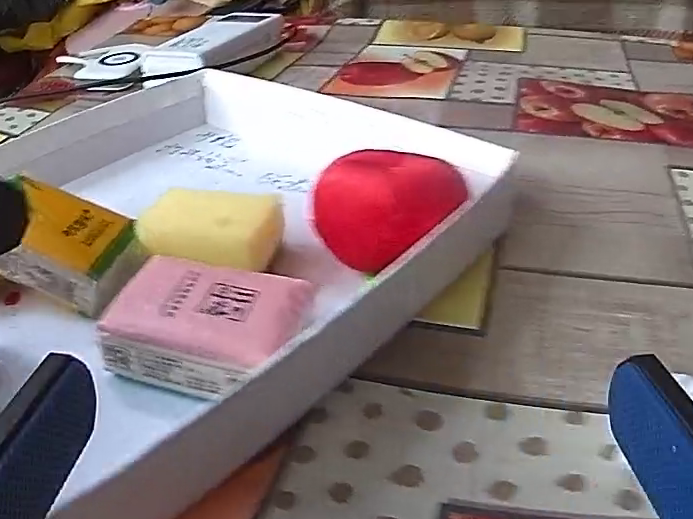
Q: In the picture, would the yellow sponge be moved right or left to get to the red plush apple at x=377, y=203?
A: right
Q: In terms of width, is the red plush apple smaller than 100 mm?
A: yep
